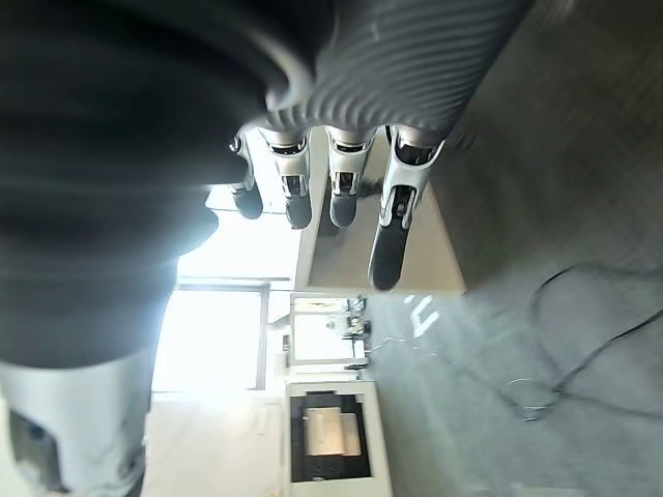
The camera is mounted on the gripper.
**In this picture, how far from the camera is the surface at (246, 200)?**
17.6 centimeters

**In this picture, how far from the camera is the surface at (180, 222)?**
6.2 centimeters

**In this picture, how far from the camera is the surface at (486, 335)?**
122.9 centimeters

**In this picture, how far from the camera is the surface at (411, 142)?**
10.2 centimeters

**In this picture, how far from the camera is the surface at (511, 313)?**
110.4 centimeters

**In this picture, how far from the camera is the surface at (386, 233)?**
13.9 centimeters

